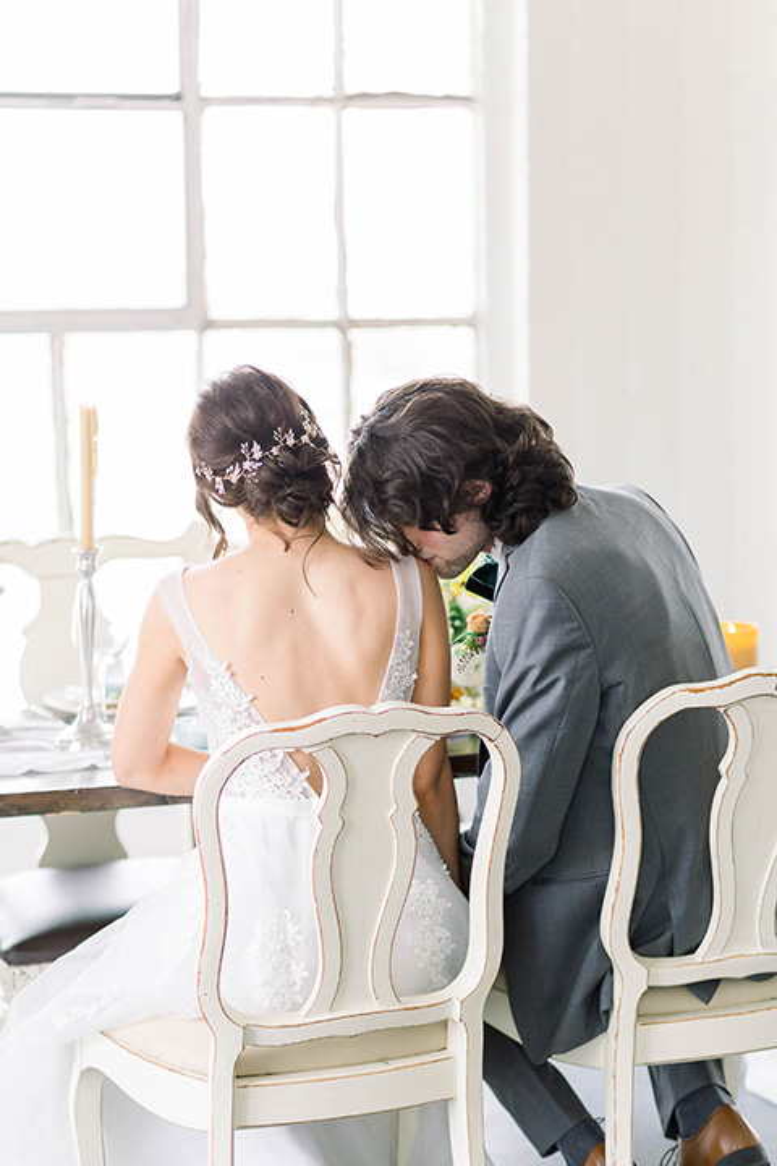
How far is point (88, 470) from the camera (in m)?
3.79
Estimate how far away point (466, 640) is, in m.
3.91
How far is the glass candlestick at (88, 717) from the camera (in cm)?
384.6
